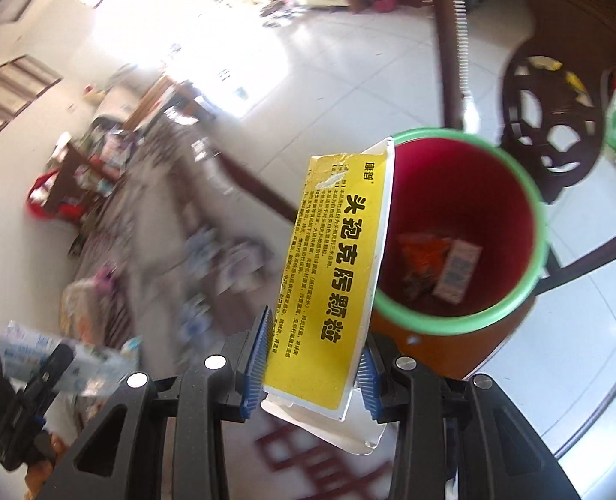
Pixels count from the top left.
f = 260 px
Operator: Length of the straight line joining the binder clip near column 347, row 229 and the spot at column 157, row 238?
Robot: I can't find the binder clip in this picture.
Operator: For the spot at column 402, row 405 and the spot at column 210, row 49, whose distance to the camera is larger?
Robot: The farther one is the spot at column 210, row 49.
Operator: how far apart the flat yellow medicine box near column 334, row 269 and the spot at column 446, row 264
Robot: Just about 0.399 m.
